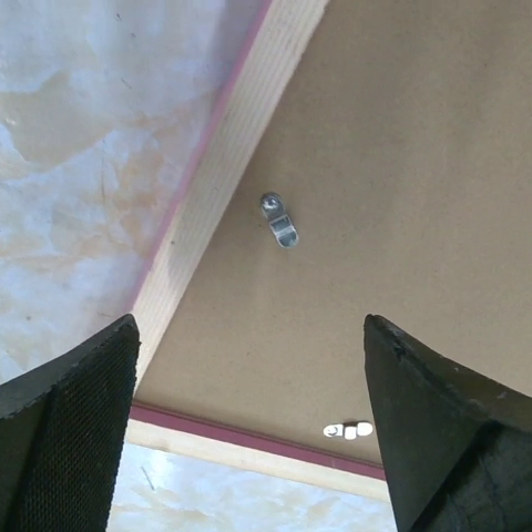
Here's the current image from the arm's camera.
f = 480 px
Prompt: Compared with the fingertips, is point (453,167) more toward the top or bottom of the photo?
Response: top

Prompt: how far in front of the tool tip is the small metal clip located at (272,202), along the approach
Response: 5.6 cm

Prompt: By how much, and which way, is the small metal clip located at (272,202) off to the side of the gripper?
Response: right: 0.8 cm

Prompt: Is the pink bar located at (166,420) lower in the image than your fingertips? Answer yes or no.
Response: yes

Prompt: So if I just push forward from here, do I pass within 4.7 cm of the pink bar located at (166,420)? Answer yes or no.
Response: no

